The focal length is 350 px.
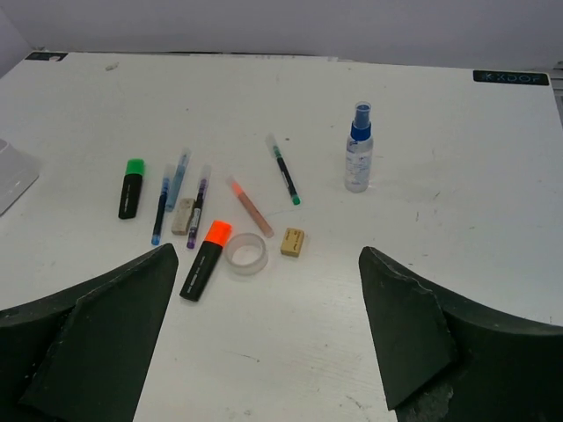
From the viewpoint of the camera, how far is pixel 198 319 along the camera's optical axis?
39.1 centimetres

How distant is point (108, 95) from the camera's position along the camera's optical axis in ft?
2.226

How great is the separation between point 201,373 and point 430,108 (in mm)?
494

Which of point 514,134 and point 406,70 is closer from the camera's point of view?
point 514,134

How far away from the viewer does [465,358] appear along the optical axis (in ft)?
0.219

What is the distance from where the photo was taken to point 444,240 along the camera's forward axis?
0.407 metres

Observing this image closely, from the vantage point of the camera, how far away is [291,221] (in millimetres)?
451

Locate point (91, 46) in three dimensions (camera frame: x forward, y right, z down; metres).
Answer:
(0.821, -0.460, -0.410)

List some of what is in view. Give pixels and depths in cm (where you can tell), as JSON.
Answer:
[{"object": "green cap", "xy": [135, 166], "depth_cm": 52.8}, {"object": "small grey block", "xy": [184, 215], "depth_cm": 46.6}, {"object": "orange cap", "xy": [219, 232], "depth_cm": 43.7}, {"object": "clear tape roll", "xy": [244, 252]}, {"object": "pink pen", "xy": [251, 206], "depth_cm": 46.3}, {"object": "green pen", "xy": [283, 170], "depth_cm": 49.5}]

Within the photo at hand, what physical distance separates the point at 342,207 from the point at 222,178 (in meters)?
0.183

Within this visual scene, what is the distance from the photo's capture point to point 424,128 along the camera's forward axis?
515 mm

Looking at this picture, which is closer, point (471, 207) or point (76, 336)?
point (76, 336)

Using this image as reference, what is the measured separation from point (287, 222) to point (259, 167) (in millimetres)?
110

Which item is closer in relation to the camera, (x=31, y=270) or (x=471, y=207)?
(x=471, y=207)

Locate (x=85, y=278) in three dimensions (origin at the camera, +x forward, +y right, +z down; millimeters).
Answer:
(442, -254, 80)

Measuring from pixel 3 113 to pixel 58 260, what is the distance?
1.438 feet

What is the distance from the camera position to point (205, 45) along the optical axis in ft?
2.425

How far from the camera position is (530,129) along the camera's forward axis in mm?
488
